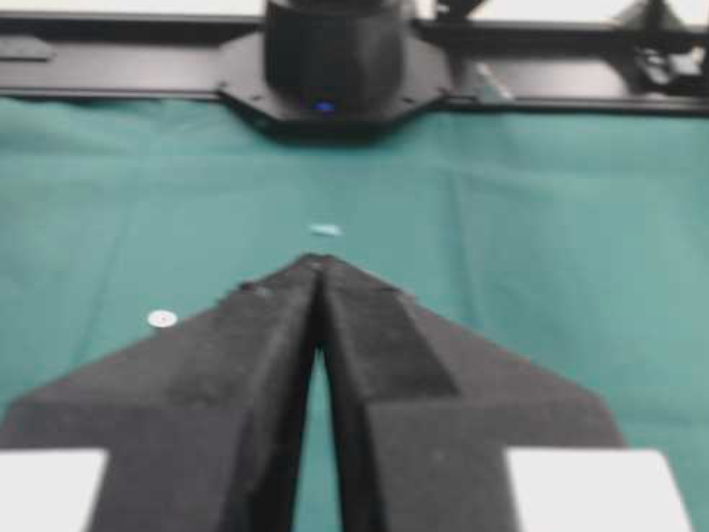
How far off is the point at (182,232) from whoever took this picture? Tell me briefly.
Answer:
Maybe 0.602 meters.
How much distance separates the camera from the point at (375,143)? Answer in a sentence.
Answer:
I'd estimate 0.708 meters.
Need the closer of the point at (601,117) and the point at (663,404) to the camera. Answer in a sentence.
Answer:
The point at (663,404) is in front.
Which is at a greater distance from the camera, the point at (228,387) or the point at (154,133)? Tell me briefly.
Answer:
The point at (154,133).
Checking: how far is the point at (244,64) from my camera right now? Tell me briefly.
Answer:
About 0.772 meters from the camera.
